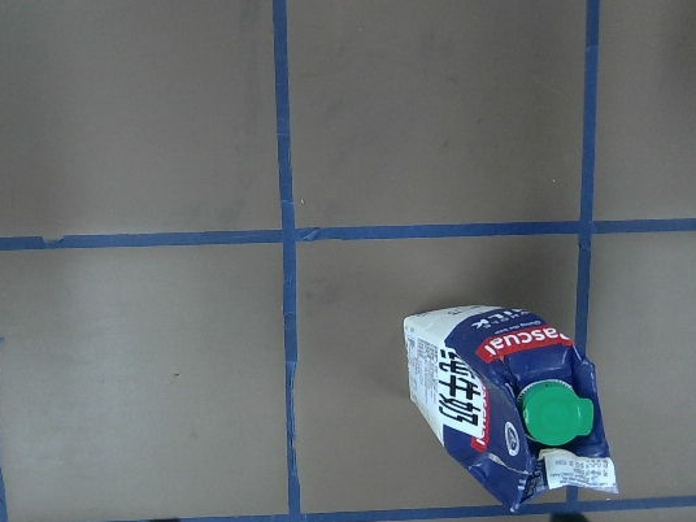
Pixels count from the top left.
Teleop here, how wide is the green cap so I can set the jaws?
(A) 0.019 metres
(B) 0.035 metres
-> B
